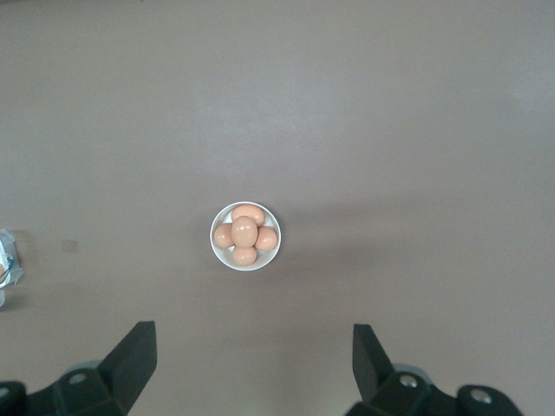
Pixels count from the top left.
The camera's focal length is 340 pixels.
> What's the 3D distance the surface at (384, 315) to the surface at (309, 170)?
~31.0 centimeters
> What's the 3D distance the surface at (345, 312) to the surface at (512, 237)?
~33.6 centimeters
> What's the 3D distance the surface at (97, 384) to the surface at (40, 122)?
~64.4 centimeters
